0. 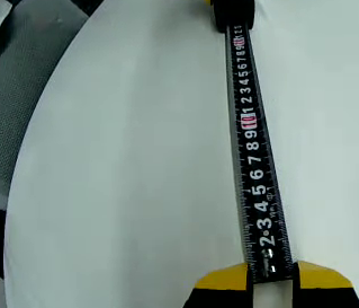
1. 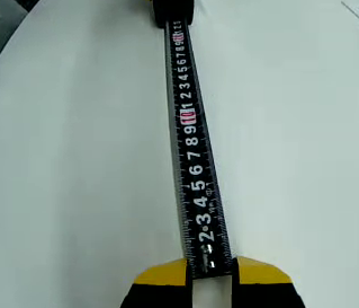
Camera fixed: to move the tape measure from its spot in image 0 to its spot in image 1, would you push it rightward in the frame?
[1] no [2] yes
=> [1] no
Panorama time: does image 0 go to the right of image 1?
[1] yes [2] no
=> [2] no
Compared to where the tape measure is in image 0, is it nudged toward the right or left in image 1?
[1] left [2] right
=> [1] left
